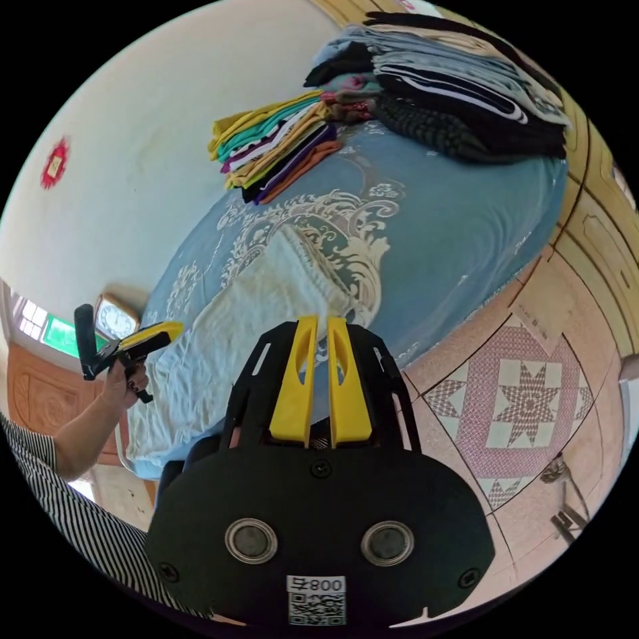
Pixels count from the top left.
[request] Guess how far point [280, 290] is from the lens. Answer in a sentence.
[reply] The depth is 14.9 inches.
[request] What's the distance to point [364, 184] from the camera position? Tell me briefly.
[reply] Around 15.7 inches.
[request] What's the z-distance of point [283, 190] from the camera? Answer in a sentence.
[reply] I'd say 21.9 inches.
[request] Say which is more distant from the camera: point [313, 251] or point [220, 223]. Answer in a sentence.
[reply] Point [220, 223] sits farther back.
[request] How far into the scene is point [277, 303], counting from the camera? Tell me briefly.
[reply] Roughly 14.6 inches from the viewpoint.
